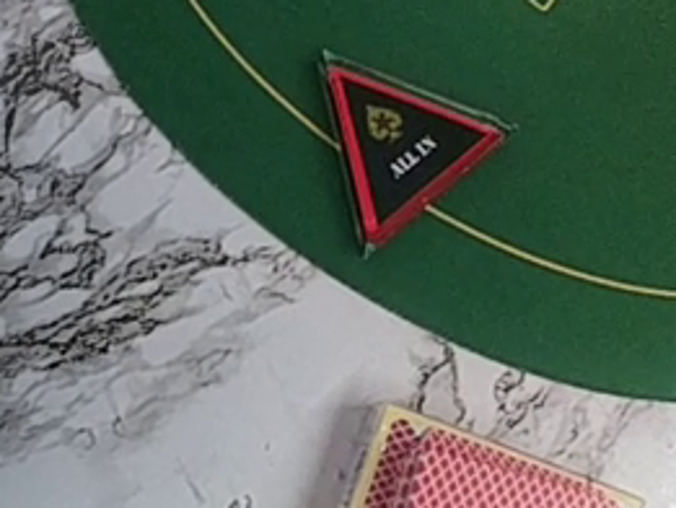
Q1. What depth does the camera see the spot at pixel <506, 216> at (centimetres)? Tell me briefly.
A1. Looks like 29.2 cm.

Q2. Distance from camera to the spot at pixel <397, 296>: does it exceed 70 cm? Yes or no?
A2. no

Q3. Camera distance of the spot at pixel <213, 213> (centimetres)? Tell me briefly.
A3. Approximately 27.5 cm.

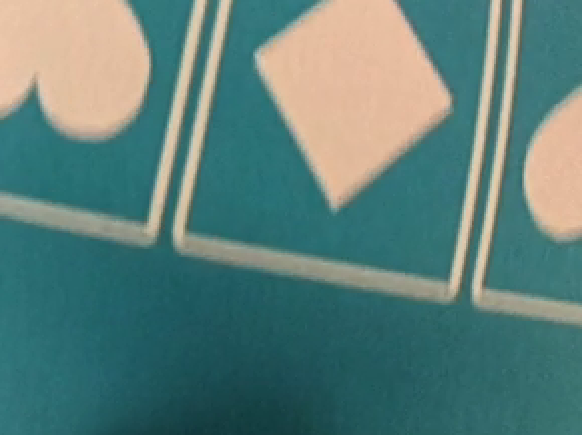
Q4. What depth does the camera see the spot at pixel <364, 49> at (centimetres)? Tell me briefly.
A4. Looks like 10.0 cm.

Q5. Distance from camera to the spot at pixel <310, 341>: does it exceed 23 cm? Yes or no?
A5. no

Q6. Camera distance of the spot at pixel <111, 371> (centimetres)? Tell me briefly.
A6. Approximately 9.4 cm.

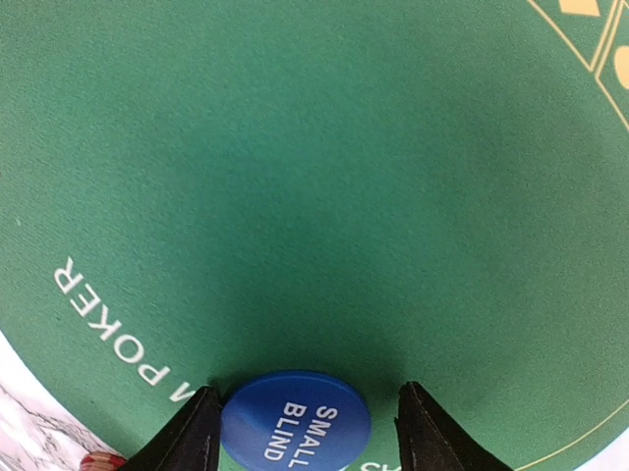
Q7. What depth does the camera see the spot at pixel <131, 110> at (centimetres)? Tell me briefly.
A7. Looks like 7.6 cm.

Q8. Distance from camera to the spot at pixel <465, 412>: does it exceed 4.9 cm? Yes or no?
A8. yes

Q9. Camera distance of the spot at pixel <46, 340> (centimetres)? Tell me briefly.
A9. Approximately 8.7 cm.

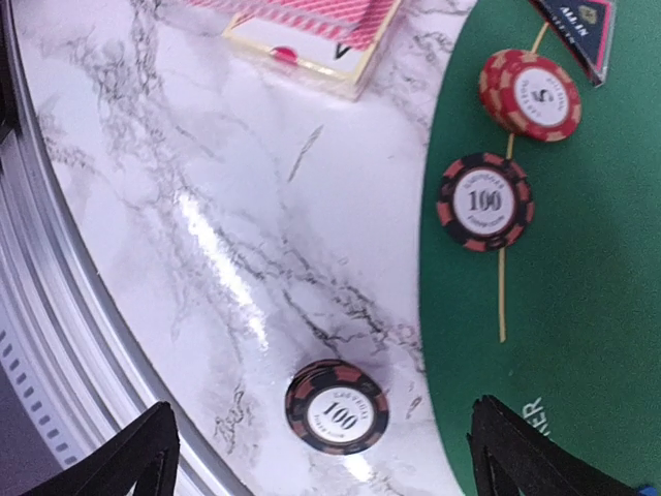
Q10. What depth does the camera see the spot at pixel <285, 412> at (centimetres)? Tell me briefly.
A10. Looks like 14.0 cm.

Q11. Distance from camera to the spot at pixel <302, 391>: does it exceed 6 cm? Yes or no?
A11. yes

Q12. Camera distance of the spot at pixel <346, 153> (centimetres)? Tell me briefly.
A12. Approximately 14.8 cm.

